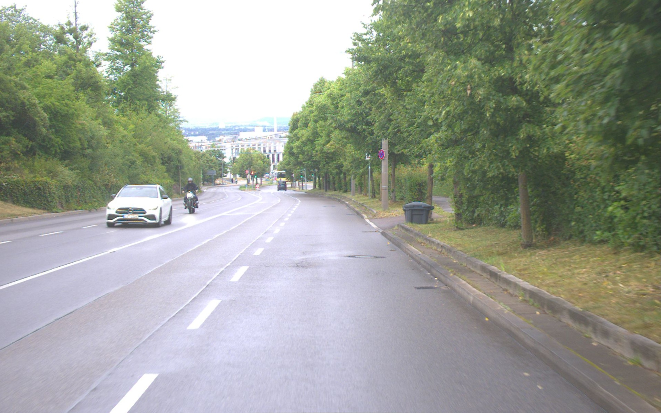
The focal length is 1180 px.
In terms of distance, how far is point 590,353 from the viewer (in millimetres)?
9765

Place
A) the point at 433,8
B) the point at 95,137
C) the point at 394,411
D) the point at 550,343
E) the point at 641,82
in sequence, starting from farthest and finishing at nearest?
the point at 95,137, the point at 433,8, the point at 550,343, the point at 641,82, the point at 394,411

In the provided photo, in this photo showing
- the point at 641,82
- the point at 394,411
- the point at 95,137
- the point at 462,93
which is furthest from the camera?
the point at 95,137

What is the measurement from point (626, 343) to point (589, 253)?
7.66 m

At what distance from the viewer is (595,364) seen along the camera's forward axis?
9166 mm

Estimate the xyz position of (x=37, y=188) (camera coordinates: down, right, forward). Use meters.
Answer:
(-0.57, -12.48, 50.62)

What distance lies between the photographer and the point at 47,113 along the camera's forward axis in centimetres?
5322

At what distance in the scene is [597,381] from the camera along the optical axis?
28.3 feet

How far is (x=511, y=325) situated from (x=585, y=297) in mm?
857

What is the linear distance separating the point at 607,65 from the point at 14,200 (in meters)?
44.0

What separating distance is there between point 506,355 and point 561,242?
952cm

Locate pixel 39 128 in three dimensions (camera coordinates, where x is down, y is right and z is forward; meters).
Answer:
(-3.37, -13.30, 54.34)

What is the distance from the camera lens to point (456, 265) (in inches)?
786

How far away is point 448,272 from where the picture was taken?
19.2 metres

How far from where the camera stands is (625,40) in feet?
27.5

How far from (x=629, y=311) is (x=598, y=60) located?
10.9ft

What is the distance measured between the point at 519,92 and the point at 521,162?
225cm

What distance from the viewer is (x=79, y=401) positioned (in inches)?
330

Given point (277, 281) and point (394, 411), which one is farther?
point (277, 281)

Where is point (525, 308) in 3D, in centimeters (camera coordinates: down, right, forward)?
(119, 220, 1320)

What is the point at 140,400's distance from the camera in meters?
8.37

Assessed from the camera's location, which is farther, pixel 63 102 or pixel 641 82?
pixel 63 102

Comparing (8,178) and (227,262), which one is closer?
(227,262)
